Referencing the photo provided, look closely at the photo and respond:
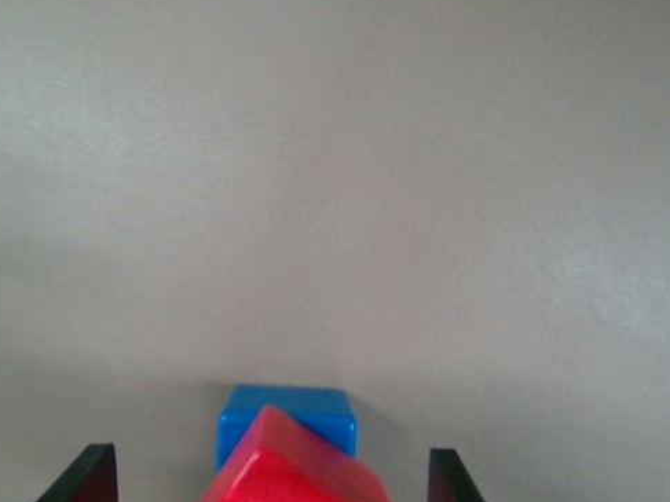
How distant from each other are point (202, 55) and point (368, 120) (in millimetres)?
78

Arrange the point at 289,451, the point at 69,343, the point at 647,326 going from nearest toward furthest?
1. the point at 289,451
2. the point at 69,343
3. the point at 647,326

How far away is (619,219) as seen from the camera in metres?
0.248

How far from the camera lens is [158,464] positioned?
227mm

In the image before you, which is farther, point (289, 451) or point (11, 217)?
point (11, 217)

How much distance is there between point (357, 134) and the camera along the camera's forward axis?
0.785 feet

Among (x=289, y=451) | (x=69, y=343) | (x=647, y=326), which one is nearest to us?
(x=289, y=451)

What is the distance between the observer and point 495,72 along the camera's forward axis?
0.245m

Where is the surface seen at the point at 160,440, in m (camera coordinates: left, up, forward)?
(0.077, -0.083, 0.227)

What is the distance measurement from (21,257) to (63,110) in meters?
0.067

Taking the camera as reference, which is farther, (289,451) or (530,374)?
(530,374)

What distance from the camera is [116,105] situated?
0.231 m

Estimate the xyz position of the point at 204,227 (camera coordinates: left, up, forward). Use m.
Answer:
(0.058, 0.010, 0.232)

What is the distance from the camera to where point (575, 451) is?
0.242 meters

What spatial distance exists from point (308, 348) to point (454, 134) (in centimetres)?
11.6

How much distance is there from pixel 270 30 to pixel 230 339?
0.452ft

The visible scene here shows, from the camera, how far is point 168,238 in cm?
23.1

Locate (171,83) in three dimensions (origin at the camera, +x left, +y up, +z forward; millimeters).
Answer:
(72, 74, 234)

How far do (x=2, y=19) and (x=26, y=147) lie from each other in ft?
0.189

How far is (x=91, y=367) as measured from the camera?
22.6cm

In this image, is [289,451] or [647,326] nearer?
[289,451]

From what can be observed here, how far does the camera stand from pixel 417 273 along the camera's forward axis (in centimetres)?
23.9

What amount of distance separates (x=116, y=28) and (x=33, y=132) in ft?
0.192
